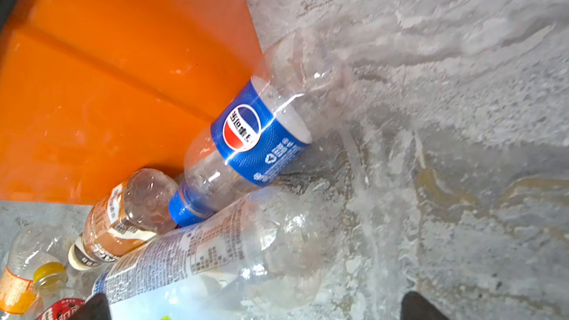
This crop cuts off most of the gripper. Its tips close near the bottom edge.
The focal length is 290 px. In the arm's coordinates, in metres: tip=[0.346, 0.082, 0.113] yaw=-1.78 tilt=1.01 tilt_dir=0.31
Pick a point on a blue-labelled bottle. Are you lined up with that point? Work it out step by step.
Blue-labelled bottle: at (290, 105)
Going straight down, the gripper lands at: (356, 286)
Gap right in the picture ≈ -0.007 m
Gap up in the picture ≈ 0.092 m
Picture right, in the arm's axes = (cos(yaw), sin(yaw)) = (cos(-1.78), sin(-1.78)) = (-0.208, -0.978)
Picture up, in the arm's axes = (-sin(yaw), cos(yaw)) = (0.978, -0.208)
Move = gap right × picture right + gap up × picture up = -0.007 × (-0.208, -0.978) + 0.092 × (0.978, -0.208) = (0.091, -0.012) m
Target = tip + move = (0.346, 0.082) + (0.091, -0.012) = (0.437, 0.070) m
Length of the move = √(0.091² + (-0.012)²) = 0.092 m
Lined up (within 0.02 m)? 0.092 ≥ 0.02, so no
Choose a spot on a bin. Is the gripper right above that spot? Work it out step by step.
Bin: at (125, 52)
Going straight down, the gripper lands at: (356, 286)
Gap right in the picture ≈ -0.066 m
Gap up in the picture ≈ 0.111 m
Picture right, in the arm's axes = (cos(yaw), sin(yaw)) = (cos(-1.78), sin(-1.78)) = (-0.208, -0.978)
Picture up, in the arm's axes = (-sin(yaw), cos(yaw)) = (0.978, -0.208)
Move = gap right × picture right + gap up × picture up = -0.066 × (-0.208, -0.978) + 0.111 × (0.978, -0.208) = (0.122, 0.041) m
Target = tip + move = (0.346, 0.082) + (0.122, 0.041) = (0.468, 0.123) m
Length of the move = √(0.122² + 0.041²) = 0.129 m
Lined up (within 0.02 m)? 0.129 ≥ 0.02, so no
